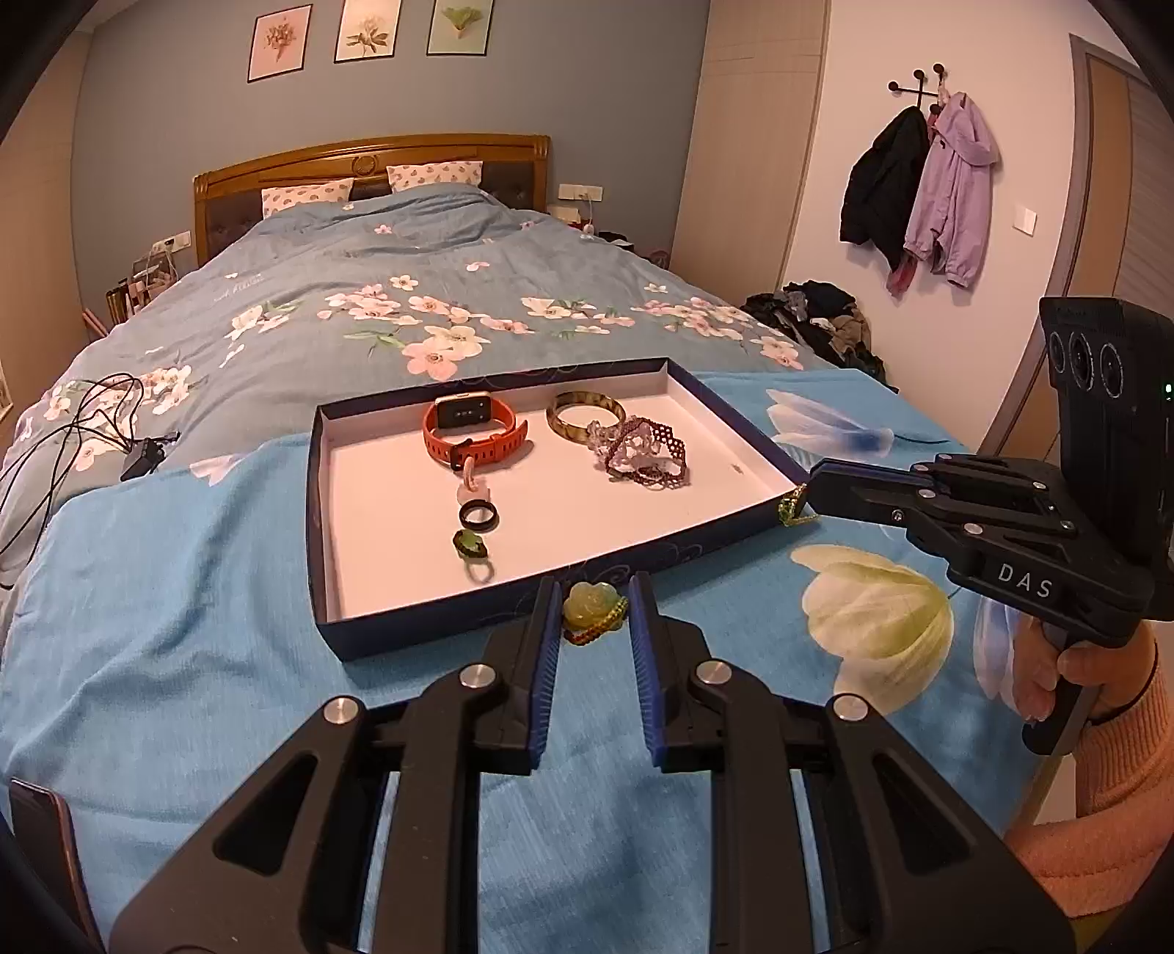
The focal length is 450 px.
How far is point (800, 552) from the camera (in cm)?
26.5
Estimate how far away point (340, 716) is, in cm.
6.3
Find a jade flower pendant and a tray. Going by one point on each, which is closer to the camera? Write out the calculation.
Jade flower pendant: pixel (589, 610), depth ≈ 12.0 cm
Tray: pixel (514, 599), depth ≈ 19.7 cm
Comparison: 12.0 < 19.7
Closer: jade flower pendant
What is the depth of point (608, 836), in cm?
13.1
